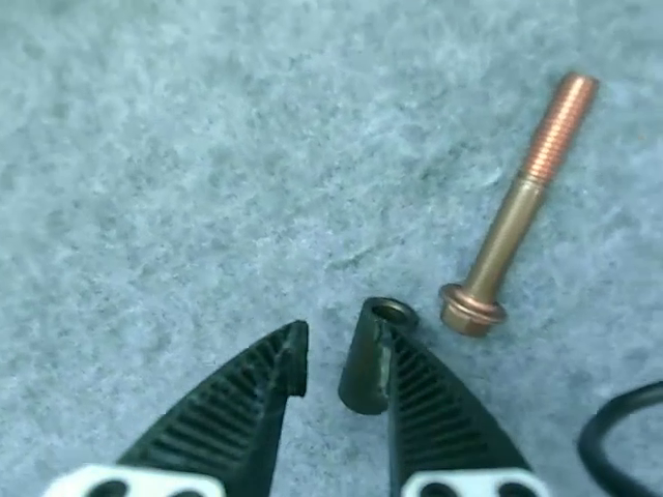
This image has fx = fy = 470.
pixel (x=325, y=93) distance from lens (m)	0.128
pixel (x=552, y=462) vs pixel (x=243, y=151) closest	pixel (x=243, y=151)
depth at pixel (x=438, y=235) (m)	0.137
Euclidean distance pixel (x=243, y=151) to pixel (x=479, y=310) (m)	0.082
range pixel (x=552, y=462) to pixel (x=324, y=313) (m)	0.094
